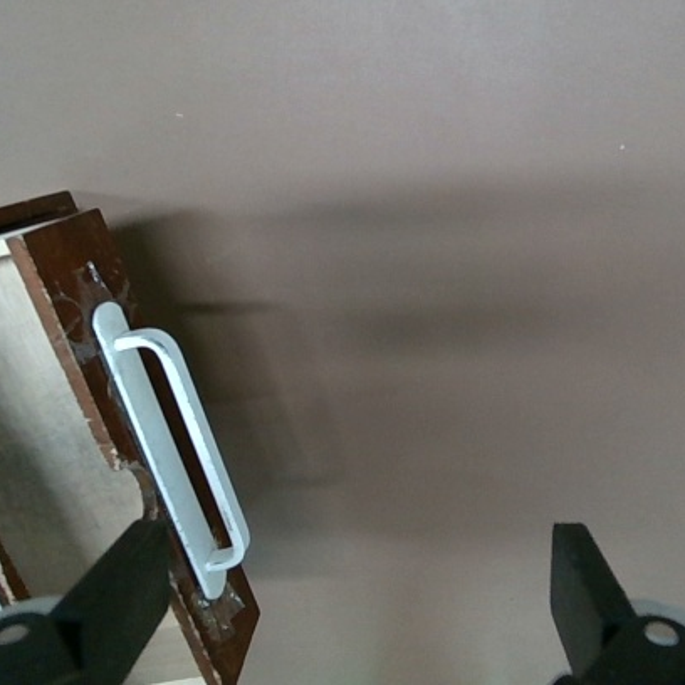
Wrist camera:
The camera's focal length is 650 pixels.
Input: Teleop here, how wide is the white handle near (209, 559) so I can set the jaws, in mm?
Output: ~41 millimetres
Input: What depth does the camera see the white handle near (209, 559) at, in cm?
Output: ~43.0 centimetres
